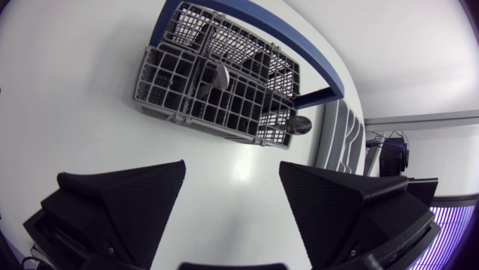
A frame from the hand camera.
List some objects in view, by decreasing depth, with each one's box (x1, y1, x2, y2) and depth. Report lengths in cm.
metal spoon: [286, 116, 312, 135], 22.7 cm
gray cutlery basket: [134, 2, 299, 148], 19.1 cm

